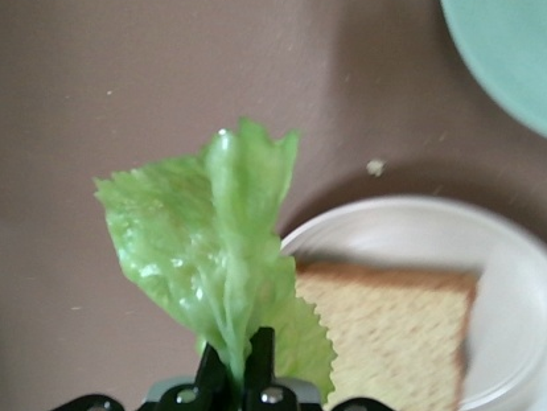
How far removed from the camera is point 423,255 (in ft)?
1.007

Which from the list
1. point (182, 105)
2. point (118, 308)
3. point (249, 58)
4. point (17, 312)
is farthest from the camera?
point (17, 312)

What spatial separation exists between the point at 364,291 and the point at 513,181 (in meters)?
0.105

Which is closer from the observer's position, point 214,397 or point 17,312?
point 214,397

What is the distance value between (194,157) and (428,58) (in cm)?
15.6

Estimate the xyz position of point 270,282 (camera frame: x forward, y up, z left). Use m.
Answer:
(0.153, -0.022, 0.001)

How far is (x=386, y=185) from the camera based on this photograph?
0.970 ft

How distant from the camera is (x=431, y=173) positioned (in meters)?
0.285

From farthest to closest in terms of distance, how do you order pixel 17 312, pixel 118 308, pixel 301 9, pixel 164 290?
pixel 17 312 > pixel 118 308 > pixel 301 9 > pixel 164 290

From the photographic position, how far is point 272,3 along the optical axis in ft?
0.862

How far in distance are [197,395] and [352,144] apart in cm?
19.6

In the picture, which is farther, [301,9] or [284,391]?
[301,9]

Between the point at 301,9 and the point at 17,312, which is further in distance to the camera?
the point at 17,312

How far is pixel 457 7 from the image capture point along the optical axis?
219 millimetres

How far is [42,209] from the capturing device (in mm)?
379

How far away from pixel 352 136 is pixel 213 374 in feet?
0.604

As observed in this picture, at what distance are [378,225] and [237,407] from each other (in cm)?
18.3

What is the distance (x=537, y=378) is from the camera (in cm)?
31.8

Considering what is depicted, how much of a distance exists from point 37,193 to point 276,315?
28.1 cm

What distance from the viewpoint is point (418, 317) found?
1.007ft

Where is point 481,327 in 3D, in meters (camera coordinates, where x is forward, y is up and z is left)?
(0.320, -0.075, -0.129)

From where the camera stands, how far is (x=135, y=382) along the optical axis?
0.448m

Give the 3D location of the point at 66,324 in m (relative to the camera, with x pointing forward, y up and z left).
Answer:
(0.436, -0.099, 0.173)
